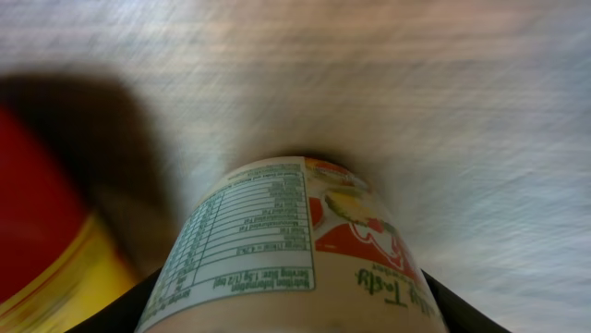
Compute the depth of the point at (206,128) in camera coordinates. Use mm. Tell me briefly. The point at (206,128) sits about 94 millimeters away.
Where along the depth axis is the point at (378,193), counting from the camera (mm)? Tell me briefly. 95 millimeters or so.
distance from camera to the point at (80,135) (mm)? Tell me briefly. Approximately 102 millimeters.
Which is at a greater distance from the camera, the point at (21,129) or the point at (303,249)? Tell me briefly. The point at (21,129).
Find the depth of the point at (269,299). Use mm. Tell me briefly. Somewhere near 54 millimeters.
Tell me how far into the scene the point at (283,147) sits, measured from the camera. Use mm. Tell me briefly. It's about 93 millimeters away.
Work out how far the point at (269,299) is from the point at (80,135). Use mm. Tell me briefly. 90 millimeters or so.
